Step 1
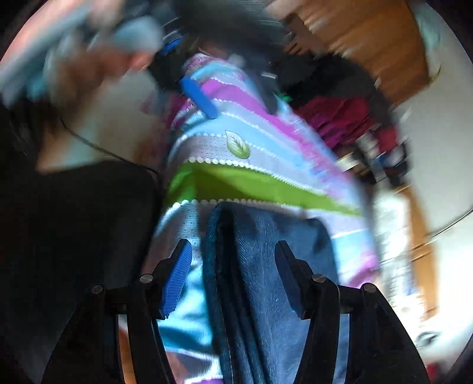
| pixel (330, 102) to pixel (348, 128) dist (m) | 0.277 |
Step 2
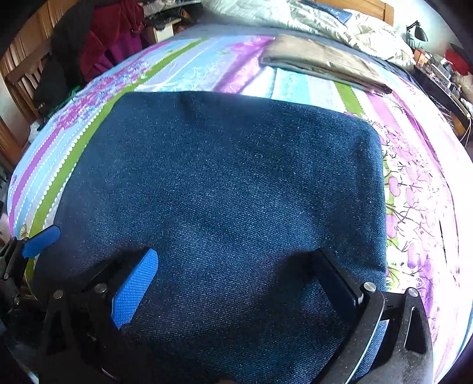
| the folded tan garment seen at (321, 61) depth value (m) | 0.276 |
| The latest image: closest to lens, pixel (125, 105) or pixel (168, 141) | pixel (168, 141) |
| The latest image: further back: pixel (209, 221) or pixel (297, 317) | pixel (209, 221) |
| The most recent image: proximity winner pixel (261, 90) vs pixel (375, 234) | pixel (375, 234) |
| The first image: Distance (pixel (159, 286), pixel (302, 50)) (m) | 1.496 |
